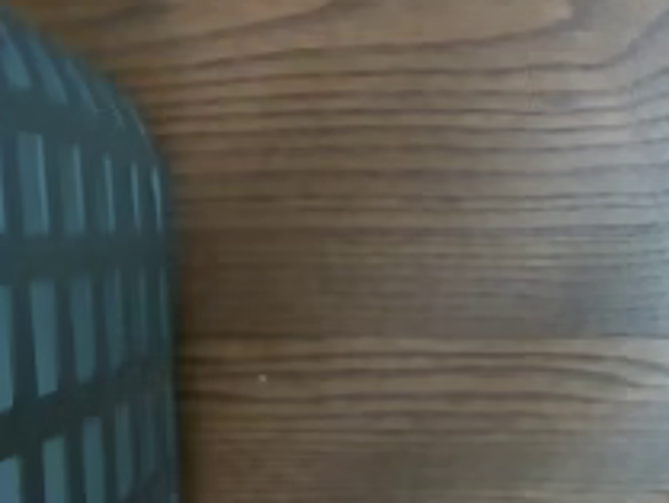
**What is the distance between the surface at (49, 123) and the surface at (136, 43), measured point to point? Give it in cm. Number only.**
14

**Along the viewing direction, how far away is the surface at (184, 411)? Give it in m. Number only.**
0.40

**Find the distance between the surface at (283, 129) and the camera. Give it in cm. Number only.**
39

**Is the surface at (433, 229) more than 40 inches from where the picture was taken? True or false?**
false

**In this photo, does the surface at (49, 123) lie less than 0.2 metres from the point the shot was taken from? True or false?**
false

